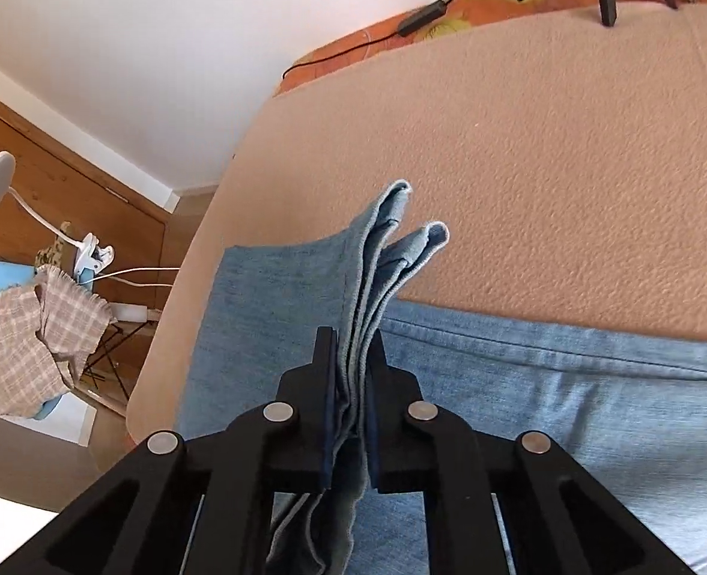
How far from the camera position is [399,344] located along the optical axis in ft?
0.685

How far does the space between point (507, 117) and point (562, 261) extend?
0.388ft

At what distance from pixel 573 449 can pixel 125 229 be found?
65.17 inches

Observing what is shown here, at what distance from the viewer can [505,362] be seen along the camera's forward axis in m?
0.169

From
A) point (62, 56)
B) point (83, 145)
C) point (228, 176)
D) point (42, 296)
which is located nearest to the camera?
point (228, 176)

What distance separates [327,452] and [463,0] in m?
0.444

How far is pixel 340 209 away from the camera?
29.7 cm

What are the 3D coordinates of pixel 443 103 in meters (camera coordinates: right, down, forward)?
(0.075, -0.147, 0.270)

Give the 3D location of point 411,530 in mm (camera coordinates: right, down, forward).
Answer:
(29, 124, 157)

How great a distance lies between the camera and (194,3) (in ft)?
1.417

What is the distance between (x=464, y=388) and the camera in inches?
6.92

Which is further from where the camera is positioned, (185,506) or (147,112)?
(147,112)

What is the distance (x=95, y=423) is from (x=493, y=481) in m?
1.900

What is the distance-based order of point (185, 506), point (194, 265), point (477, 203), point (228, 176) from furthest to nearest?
point (228, 176) > point (194, 265) > point (477, 203) > point (185, 506)

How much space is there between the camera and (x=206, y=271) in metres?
0.401

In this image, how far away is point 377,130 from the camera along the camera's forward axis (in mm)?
307

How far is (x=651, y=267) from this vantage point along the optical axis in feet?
0.460

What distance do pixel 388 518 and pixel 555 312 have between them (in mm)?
134

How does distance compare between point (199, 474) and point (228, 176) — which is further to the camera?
point (228, 176)

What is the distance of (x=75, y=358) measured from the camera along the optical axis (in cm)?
54.0

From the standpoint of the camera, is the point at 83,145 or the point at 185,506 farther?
the point at 83,145

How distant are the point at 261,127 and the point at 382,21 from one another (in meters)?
0.227

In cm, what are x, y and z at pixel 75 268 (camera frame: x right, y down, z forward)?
(-56.5, -2.1, 60.5)
